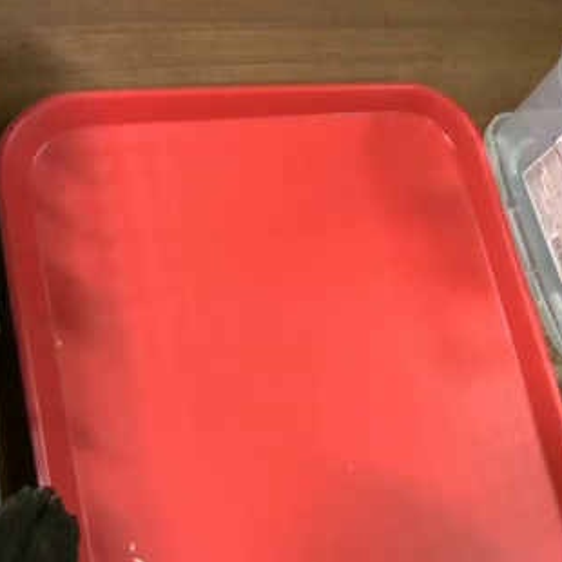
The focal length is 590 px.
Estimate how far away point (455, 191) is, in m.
0.410
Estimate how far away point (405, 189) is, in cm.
39.6
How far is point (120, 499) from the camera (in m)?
0.292
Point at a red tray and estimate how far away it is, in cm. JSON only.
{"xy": [292, 387], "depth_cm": 33.6}
